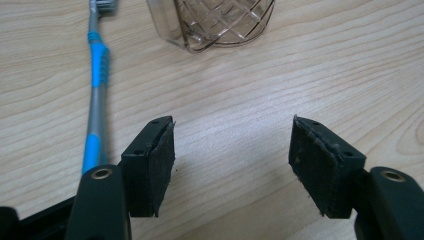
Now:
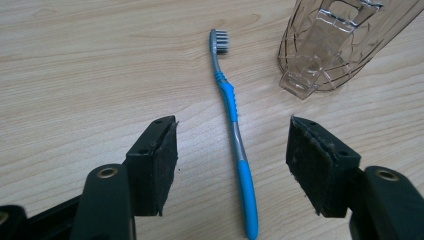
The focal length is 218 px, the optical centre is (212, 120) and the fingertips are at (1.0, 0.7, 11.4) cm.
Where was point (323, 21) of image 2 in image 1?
out of view
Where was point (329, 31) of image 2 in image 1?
out of view
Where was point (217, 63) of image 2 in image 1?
[96, 23]
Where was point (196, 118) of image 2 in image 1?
[57, 90]
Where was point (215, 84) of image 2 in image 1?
[89, 48]
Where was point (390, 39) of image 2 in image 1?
out of view
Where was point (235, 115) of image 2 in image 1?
[99, 81]
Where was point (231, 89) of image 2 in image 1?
[102, 50]
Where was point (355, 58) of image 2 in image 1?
out of view
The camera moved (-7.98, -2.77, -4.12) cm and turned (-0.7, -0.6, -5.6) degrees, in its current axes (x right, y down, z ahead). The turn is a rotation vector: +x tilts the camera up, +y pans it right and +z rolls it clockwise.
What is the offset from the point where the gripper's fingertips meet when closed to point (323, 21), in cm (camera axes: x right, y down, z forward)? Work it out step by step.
Same point in image 1: out of view, so can't triangulate
Depth ≈ 12.7 cm
Right of the camera = (x - centre x) * depth / focal length = (323 - 212) * 12.7 / 218 = 6.5 cm
Down from the camera = (y - centre y) * depth / focal length = (21 - 120) * 12.7 / 218 = -5.8 cm
From the fingertips = (right, down, depth) - fingertips = (6.5, -5.8, 12.7) - (1.0, 0.7, 11.4) = (5.5, -6.5, 1.3) cm
Between the fingers? no
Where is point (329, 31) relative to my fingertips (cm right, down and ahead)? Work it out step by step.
Same point in image 1: out of view, so can't triangulate
Depth ≈ 12.9 cm
Right of the camera = (x - centre x) * depth / focal length = (329 - 212) * 12.9 / 218 = 6.9 cm
Down from the camera = (y - centre y) * depth / focal length = (31 - 120) * 12.9 / 218 = -5.3 cm
From the fingertips = (right, down, depth) - fingertips = (6.9, -5.3, 12.9) - (1.0, 0.7, 11.4) = (5.9, -6.0, 1.5) cm
Between the fingers? no
